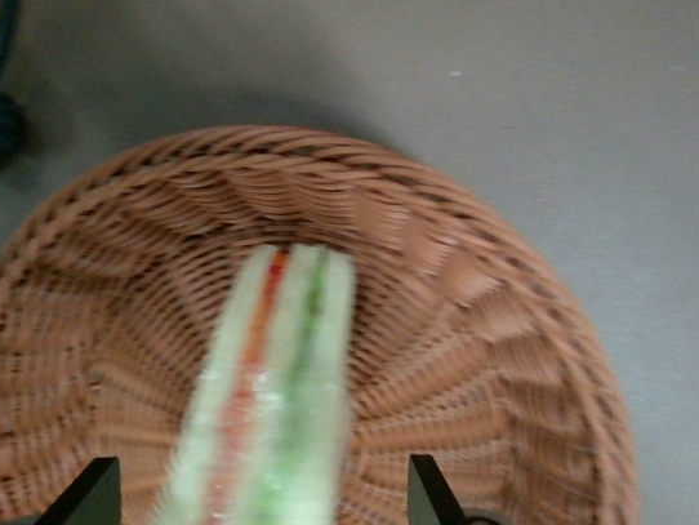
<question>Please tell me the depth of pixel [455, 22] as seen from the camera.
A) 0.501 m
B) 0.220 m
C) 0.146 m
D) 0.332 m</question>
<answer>B) 0.220 m</answer>
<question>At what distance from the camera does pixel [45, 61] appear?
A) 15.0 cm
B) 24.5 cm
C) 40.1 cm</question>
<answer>B) 24.5 cm</answer>
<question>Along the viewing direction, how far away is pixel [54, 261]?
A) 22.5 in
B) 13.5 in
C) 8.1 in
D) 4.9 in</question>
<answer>C) 8.1 in</answer>
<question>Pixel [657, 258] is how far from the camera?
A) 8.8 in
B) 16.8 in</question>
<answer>A) 8.8 in</answer>
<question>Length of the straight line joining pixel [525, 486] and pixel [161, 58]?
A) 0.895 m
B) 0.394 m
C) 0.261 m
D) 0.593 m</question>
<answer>C) 0.261 m</answer>
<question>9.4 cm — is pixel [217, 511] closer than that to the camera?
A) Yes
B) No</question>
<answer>B) No</answer>
